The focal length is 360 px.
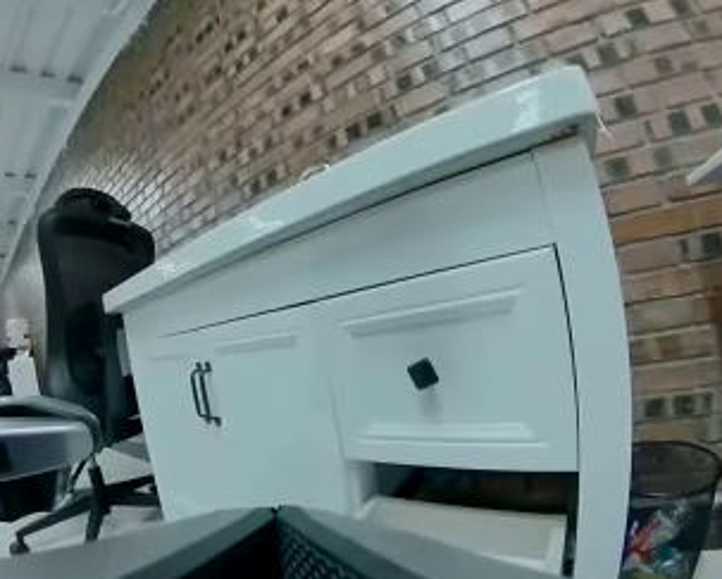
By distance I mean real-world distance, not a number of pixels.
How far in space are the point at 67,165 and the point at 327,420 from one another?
10.576ft

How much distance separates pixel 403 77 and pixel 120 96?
5.980ft

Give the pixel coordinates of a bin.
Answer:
(668, 527)

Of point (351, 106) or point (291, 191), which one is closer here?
point (291, 191)

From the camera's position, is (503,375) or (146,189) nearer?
(503,375)

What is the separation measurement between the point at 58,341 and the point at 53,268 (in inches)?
8.44

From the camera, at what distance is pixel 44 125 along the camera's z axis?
2.450 meters

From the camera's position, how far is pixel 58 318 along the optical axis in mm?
775

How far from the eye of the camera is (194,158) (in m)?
1.352

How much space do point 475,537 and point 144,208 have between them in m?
1.878

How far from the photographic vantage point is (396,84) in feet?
2.951

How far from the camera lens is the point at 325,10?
0.989 metres

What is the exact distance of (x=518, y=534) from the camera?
36.7cm

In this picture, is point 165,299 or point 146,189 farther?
point 146,189

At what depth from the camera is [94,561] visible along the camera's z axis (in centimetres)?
4.5

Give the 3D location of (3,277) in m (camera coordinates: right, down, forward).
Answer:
(-4.634, -0.314, 3.310)

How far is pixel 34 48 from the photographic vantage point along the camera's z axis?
172.0 cm

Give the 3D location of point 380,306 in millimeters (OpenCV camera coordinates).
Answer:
(23, 19, 429)
